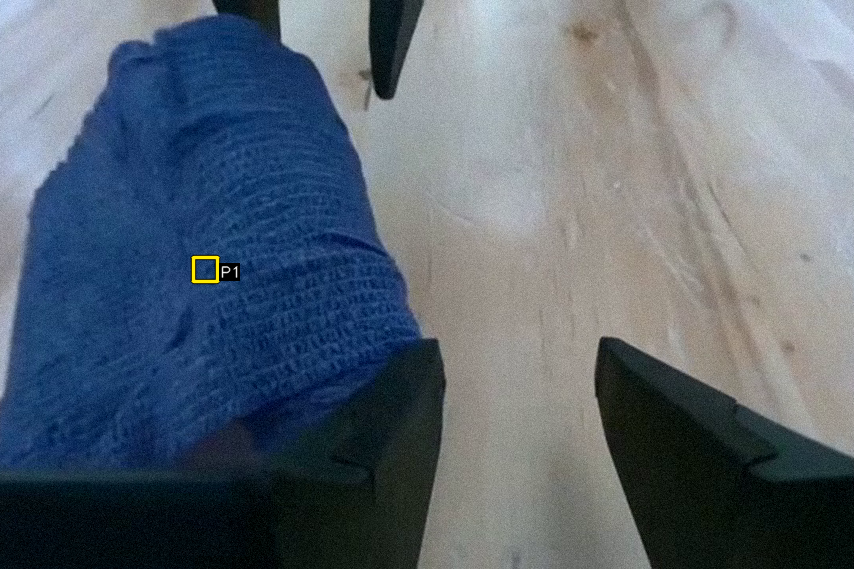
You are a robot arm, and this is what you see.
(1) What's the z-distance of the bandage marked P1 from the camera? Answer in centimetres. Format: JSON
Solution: {"estimate_cm": 9.8}
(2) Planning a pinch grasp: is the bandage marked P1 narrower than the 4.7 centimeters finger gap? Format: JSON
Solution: {"estimate": false}
